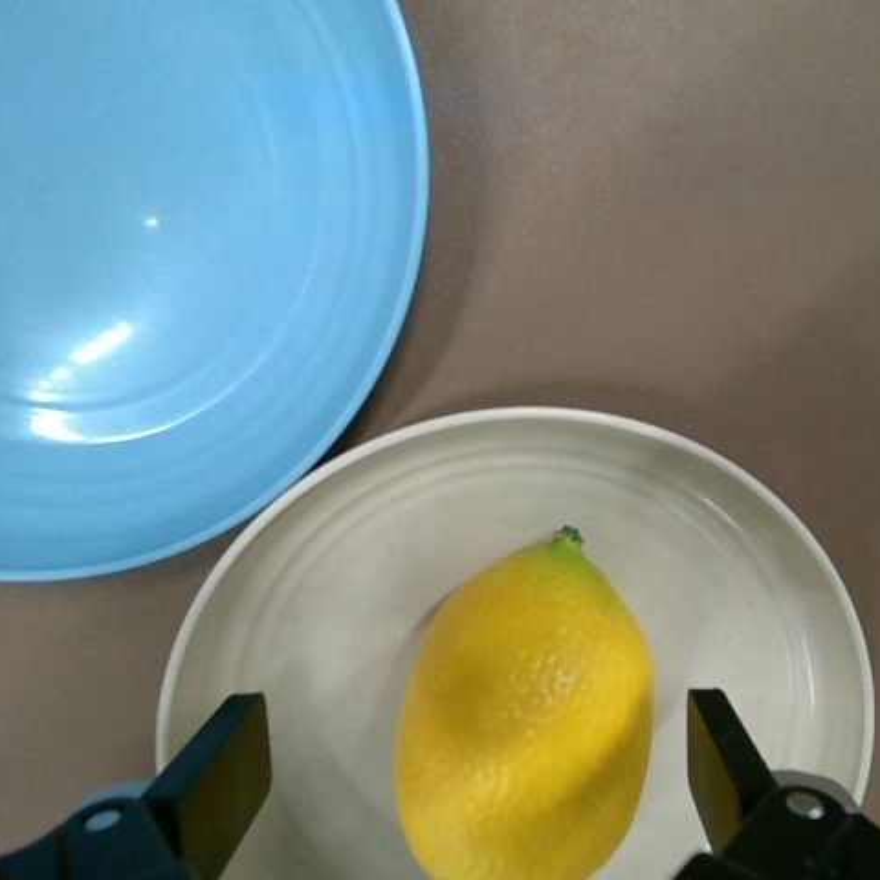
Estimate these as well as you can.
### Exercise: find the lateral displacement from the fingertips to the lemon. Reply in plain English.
Measured sideways from the fingers, the position of the lemon is 1.1 centimeters to the right.

